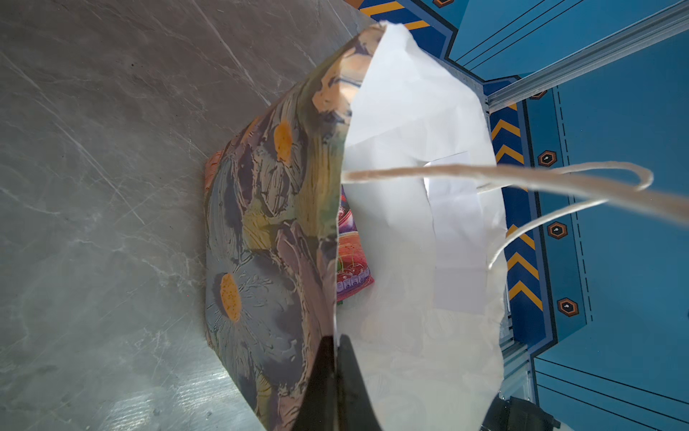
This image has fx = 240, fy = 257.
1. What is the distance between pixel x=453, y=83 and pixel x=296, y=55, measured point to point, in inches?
13.3in
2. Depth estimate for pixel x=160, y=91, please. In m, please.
0.294m
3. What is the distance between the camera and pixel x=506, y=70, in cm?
70.1cm
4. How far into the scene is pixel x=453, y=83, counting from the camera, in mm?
150mm
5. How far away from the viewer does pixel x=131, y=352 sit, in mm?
255mm
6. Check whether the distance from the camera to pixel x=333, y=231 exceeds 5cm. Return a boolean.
True
